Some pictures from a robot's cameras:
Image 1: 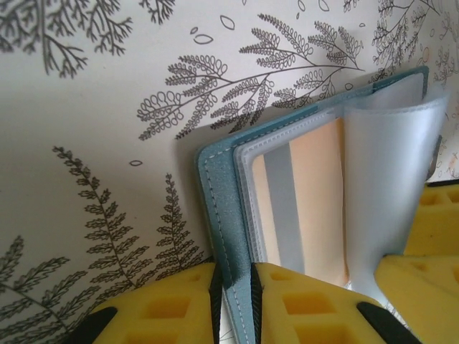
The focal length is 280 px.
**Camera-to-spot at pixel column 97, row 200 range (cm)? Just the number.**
7.0

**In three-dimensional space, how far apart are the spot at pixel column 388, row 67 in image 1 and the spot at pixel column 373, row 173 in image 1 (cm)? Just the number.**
7.2

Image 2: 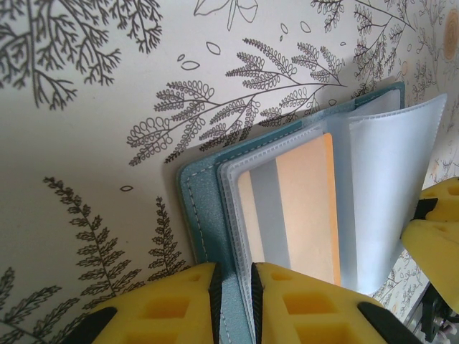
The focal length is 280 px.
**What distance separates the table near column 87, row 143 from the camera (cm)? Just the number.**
6.7

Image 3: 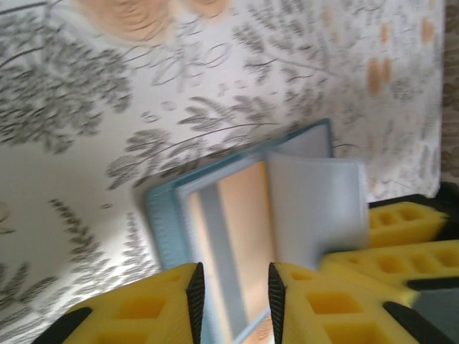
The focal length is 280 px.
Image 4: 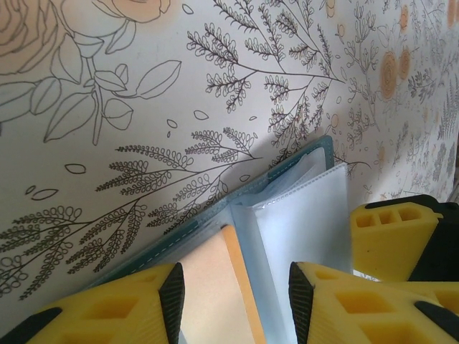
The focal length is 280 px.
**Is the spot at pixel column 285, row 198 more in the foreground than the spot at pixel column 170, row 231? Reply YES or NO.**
NO

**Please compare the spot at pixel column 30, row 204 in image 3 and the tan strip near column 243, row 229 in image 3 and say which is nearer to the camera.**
spot at pixel column 30, row 204 in image 3

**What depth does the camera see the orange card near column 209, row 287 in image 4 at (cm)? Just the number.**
11.0

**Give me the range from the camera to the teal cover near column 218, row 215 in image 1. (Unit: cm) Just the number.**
8.6

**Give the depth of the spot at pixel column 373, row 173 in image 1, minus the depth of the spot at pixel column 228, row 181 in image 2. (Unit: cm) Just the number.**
2.5

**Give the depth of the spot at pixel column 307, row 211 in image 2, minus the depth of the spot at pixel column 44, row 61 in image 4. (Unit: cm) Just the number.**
4.3

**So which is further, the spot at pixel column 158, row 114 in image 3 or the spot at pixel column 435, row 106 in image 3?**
spot at pixel column 435, row 106 in image 3

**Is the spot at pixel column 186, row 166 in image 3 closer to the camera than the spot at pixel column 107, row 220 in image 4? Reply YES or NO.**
NO

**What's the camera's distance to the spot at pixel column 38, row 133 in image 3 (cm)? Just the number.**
9.0

